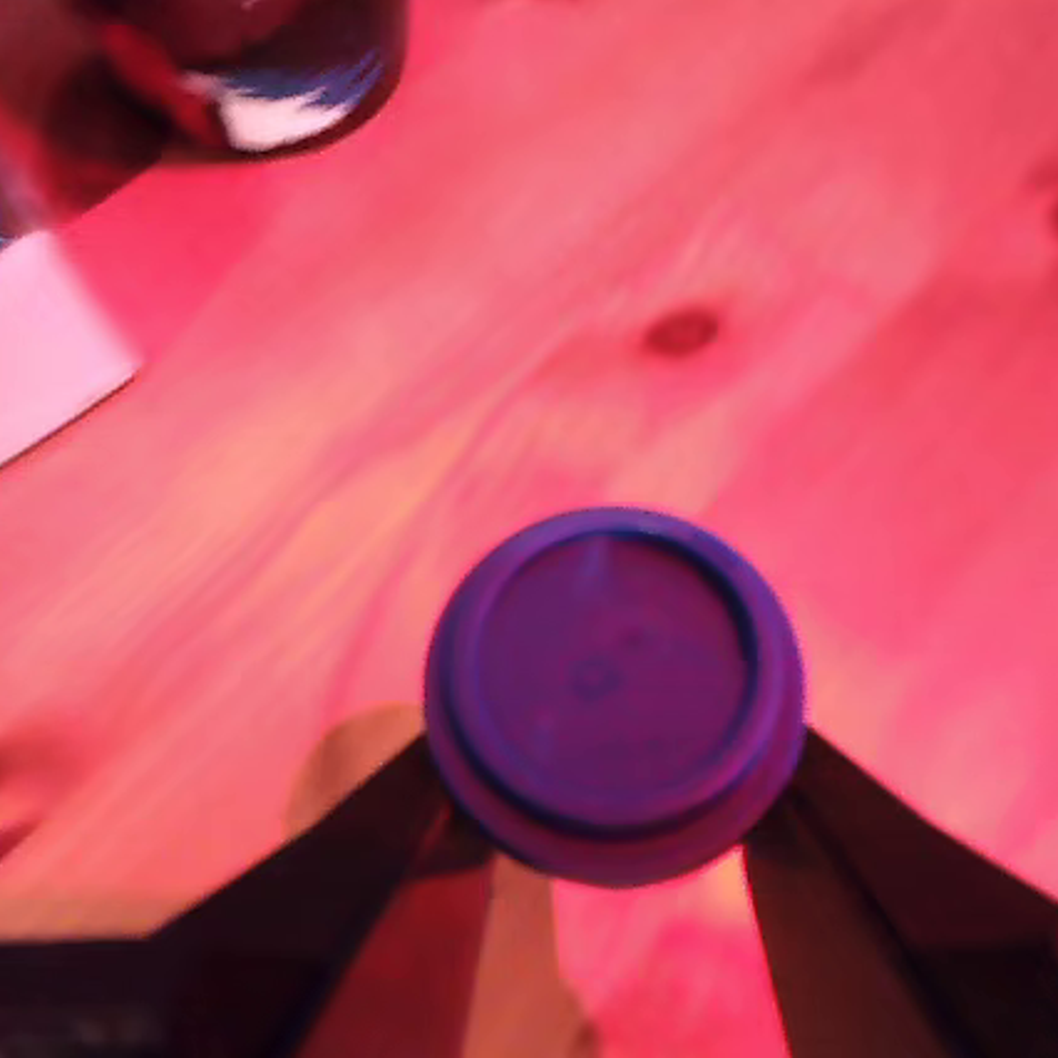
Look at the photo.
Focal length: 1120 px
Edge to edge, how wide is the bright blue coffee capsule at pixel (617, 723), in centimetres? 3.2 cm
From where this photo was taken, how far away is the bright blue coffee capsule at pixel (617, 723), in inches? 3.6 in
